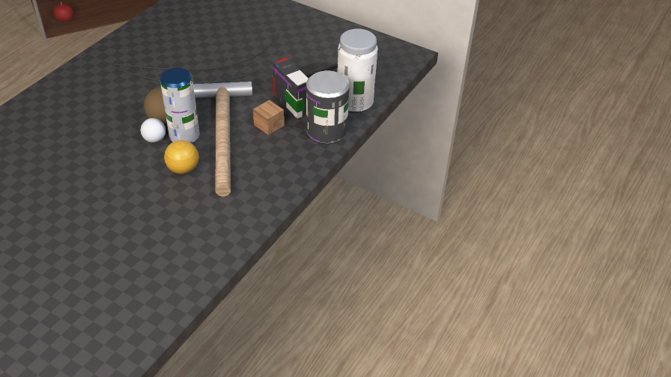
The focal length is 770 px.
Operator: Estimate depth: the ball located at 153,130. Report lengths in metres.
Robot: about 1.32 m
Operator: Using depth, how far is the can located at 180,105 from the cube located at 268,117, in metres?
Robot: about 0.16 m
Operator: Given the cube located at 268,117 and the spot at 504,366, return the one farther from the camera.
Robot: the spot at 504,366
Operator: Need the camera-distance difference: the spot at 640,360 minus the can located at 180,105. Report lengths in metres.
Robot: about 0.53 m
